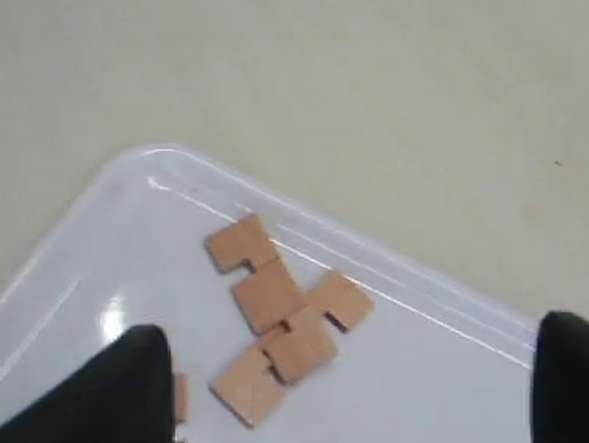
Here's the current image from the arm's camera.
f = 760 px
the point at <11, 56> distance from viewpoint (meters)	0.376
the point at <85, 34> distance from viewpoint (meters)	0.390
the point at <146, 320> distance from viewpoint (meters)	0.323
